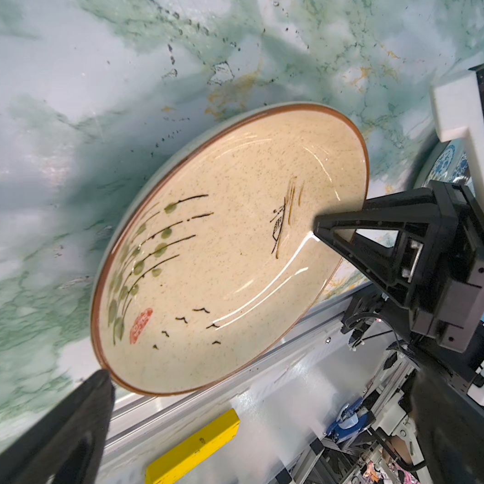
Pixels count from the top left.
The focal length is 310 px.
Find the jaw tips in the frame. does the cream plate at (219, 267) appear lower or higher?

Higher.

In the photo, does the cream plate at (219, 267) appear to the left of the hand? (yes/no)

Yes.

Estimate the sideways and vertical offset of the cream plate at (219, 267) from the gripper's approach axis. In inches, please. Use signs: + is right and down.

-0.9, 1.2

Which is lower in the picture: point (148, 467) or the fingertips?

Point (148, 467).

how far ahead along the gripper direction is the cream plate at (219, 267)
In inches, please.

3.9

